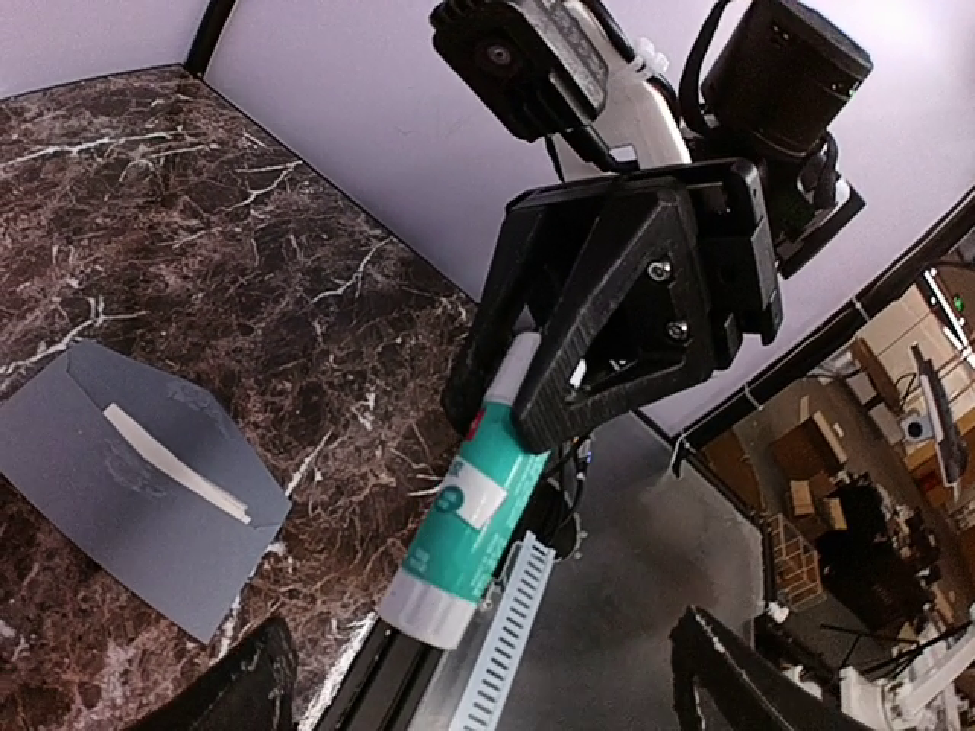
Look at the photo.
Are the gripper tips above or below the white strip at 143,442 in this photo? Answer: Below.
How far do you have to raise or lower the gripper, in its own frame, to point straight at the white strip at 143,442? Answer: 94 mm down.
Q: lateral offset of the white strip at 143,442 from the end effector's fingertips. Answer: 242 mm left.
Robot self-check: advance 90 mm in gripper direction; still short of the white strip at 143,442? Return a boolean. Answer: True
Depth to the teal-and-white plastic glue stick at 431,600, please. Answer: ~121 mm.
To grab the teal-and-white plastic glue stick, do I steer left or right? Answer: Left.
